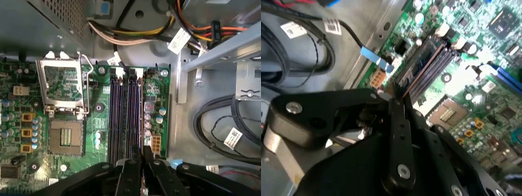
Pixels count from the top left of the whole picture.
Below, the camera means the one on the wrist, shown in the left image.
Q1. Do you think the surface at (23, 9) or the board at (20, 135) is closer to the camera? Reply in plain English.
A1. The nearer to the camera, of the surface at (23, 9) and the board at (20, 135), is the surface at (23, 9).

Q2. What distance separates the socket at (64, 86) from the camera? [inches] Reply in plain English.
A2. From the lens, the socket at (64, 86) is about 7.6in away.

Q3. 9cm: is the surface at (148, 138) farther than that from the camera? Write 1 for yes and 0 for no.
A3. 1

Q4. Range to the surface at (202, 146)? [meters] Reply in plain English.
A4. The camera sees the surface at (202, 146) at a depth of 0.207m.

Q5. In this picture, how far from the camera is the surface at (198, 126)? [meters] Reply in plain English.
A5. Along the camera's viewing axis, the surface at (198, 126) is 0.202m out.

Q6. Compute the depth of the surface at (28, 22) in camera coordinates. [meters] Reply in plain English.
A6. The surface at (28, 22) has a depth from the camera of 0.103m.

